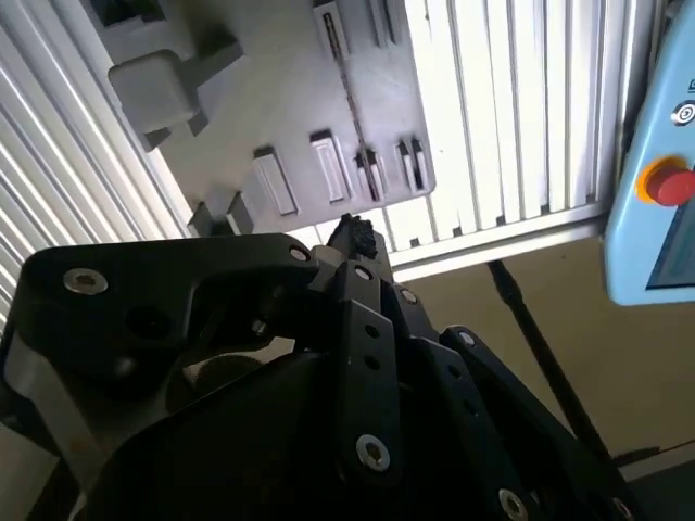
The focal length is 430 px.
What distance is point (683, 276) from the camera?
1.236 feet

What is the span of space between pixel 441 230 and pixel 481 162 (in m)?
0.070

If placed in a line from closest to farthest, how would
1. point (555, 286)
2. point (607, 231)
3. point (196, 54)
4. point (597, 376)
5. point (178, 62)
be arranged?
point (178, 62) → point (196, 54) → point (607, 231) → point (555, 286) → point (597, 376)

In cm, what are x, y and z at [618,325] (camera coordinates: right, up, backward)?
(93.0, -22.4, -145.5)

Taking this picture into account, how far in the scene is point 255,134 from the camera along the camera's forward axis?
33.0cm

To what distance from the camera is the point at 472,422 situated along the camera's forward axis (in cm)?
7.8

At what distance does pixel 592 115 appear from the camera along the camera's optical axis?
341mm

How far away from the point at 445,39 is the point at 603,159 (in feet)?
0.559

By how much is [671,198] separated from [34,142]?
489mm

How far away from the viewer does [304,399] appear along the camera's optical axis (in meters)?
0.075

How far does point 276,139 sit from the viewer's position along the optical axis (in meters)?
0.333

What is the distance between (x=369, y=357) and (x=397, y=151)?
280 mm

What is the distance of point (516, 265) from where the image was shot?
4.338 ft

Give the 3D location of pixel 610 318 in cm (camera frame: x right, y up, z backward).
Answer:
(89.5, -20.0, -144.2)

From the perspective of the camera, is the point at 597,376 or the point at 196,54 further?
the point at 597,376

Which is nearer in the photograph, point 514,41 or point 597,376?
point 514,41

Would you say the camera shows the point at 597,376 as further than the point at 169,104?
Yes

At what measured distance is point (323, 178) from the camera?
0.349 metres

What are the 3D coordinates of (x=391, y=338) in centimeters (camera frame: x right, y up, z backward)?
(1.0, -1.7, -9.4)

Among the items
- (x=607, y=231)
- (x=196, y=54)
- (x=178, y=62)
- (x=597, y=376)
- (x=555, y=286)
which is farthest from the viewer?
(x=597, y=376)

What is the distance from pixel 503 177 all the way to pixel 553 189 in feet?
0.155

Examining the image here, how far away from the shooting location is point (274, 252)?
10.4 centimetres

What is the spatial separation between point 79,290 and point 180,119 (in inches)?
5.76
